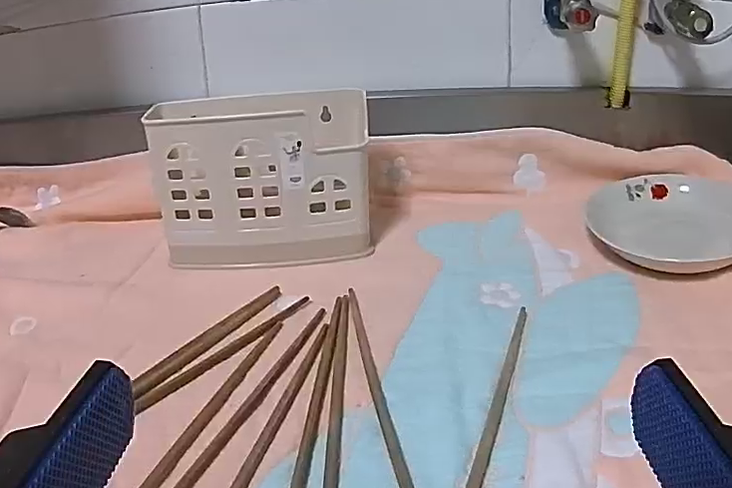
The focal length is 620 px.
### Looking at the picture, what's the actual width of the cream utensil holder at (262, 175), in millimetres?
roughly 192 mm

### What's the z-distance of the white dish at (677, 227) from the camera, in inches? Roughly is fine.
It's roughly 22 in from the lens.

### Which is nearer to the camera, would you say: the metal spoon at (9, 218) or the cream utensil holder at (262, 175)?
Looks like the cream utensil holder.

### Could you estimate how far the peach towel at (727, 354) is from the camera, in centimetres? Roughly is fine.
It's roughly 38 cm from the lens.

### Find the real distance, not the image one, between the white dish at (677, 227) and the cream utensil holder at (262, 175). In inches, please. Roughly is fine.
approx 16 in

